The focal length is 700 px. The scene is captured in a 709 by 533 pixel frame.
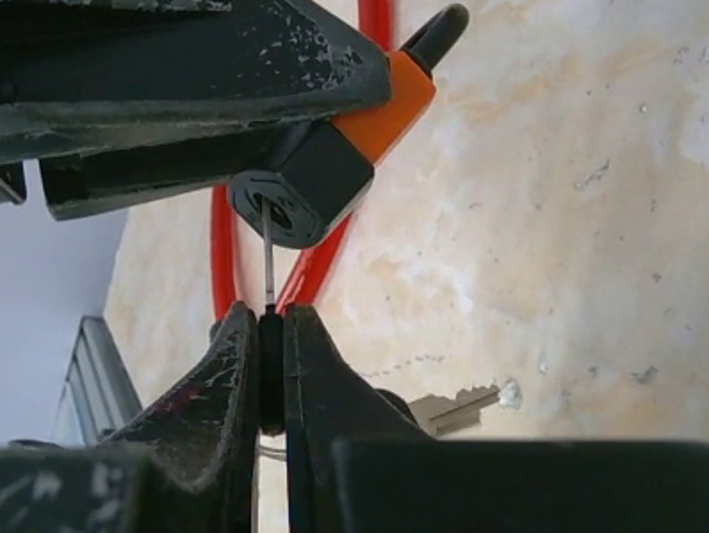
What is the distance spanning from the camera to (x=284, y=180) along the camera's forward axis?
0.457 feet

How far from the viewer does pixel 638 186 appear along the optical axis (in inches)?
7.03

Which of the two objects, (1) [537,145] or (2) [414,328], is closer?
(1) [537,145]

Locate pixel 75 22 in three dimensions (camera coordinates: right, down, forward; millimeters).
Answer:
(-51, -45, 121)

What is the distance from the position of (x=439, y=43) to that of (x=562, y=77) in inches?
2.45

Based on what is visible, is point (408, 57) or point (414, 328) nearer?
point (408, 57)

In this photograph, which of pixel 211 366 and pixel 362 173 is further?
pixel 362 173

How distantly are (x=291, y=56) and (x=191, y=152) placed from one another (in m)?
0.051

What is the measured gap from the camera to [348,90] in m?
0.138

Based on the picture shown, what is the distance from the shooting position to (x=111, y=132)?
0.393 feet

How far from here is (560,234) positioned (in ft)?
0.647

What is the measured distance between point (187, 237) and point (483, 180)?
0.965 feet

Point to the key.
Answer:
[269,266]

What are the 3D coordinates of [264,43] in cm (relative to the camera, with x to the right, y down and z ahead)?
(-1.8, -4.4, 13.4)

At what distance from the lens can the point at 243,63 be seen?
13.2 cm

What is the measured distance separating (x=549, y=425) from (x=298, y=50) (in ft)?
0.387

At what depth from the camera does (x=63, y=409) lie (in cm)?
71.8

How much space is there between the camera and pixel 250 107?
12.9 cm
